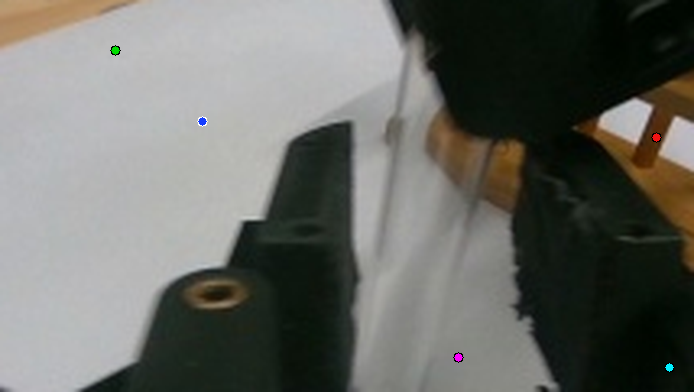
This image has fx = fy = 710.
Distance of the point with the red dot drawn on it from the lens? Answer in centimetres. 29.7
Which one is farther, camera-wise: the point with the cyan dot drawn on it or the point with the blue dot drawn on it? point with the blue dot drawn on it
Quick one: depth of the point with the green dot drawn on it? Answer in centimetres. 38.6
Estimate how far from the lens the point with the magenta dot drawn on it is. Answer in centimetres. 25.0
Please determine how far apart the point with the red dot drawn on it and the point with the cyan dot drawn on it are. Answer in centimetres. 24.8
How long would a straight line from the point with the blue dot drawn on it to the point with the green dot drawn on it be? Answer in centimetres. 8.3
